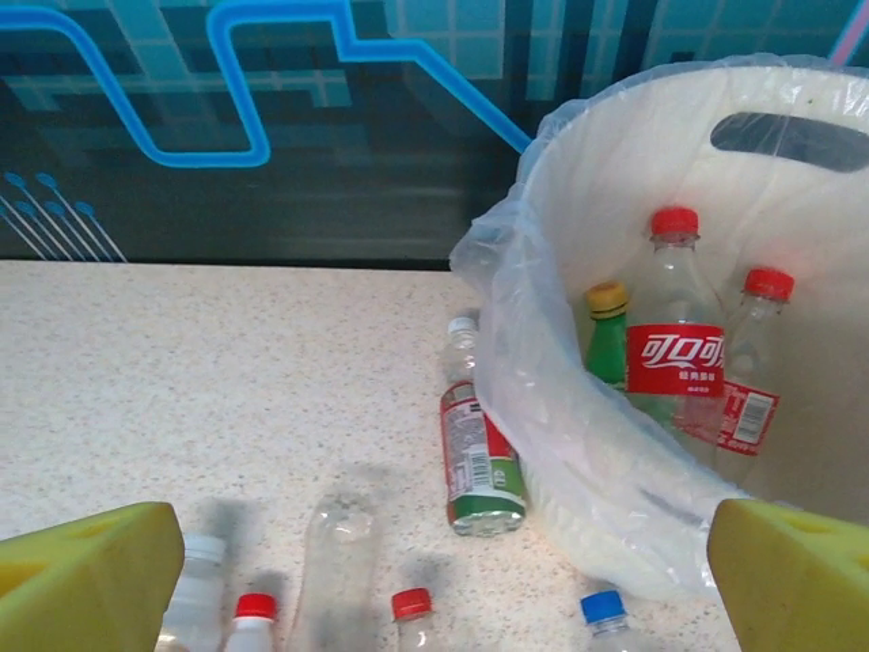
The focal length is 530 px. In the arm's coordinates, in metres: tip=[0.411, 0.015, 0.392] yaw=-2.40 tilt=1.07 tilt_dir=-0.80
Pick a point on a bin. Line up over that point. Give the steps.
Bin: at (835, 367)
Where the gripper would land: below the picture
Error right in the picture ~ 0.267 m
Error up in the picture ~ 0.167 m
Picture right, in the arm's axes = (cos(yaw), sin(yaw)) = (cos(-2.40), sin(-2.40)) = (-0.737, -0.675)
Picture up, in the arm's axes = (-sin(yaw), cos(yaw)) = (0.675, -0.737)
Move = error right * picture right + error up * picture up = 0.267 * (-0.737, -0.675) + 0.167 * (0.675, -0.737) = (-0.084, -0.303) m
Target = tip + move = (0.411, 0.015) + (-0.084, -0.303) = (0.327, -0.288) m
Length of the move = sqrt((-0.084)**2 + (-0.303)**2) = 0.314 m
Lined up before the move (within 0.02 m)? 0.314 >= 0.02, so no
